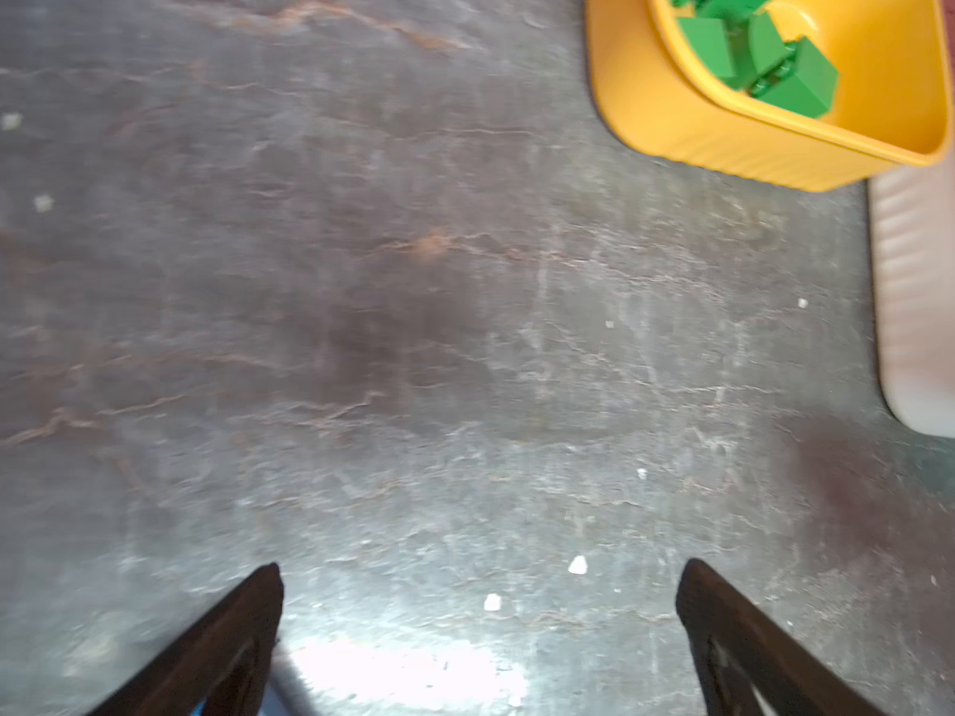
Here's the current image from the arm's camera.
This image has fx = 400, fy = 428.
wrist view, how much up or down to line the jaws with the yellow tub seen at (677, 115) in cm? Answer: 9.8 up
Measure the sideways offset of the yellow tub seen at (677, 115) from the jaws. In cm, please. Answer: 10.3 right
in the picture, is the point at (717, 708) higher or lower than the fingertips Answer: lower
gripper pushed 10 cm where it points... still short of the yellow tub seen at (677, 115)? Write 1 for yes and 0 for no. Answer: 1
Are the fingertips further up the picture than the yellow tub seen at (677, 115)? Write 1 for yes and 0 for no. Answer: 0
